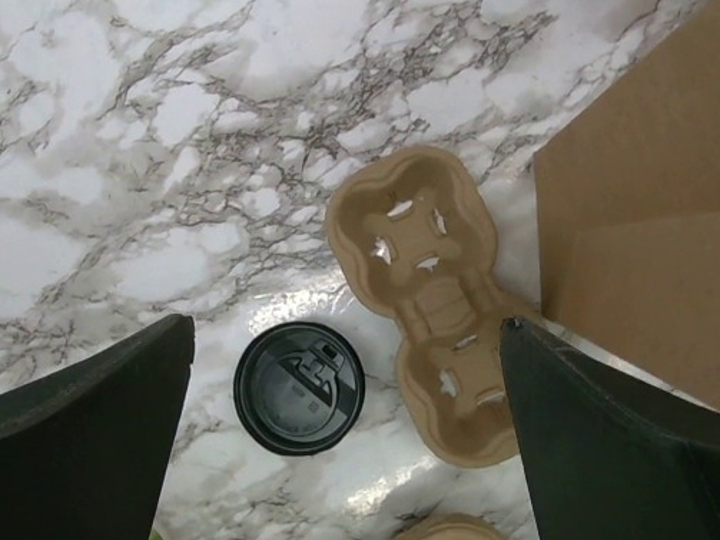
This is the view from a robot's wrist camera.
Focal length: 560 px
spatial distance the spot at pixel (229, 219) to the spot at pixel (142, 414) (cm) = 33.1
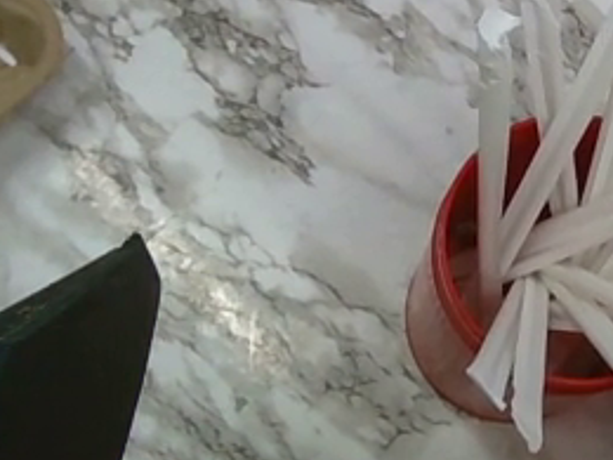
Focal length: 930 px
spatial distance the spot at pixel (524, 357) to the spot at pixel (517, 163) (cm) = 8.4
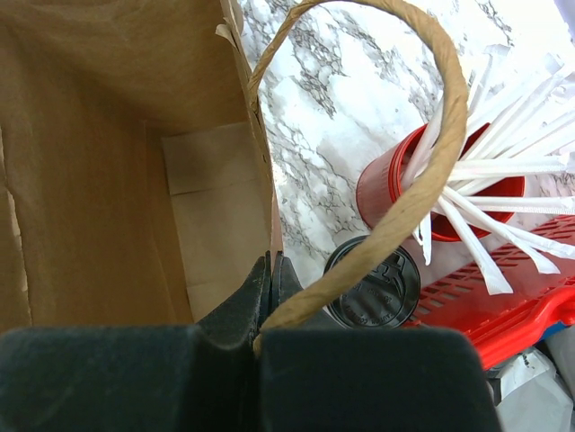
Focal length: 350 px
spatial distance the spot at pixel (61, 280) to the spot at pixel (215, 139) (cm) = 26.5
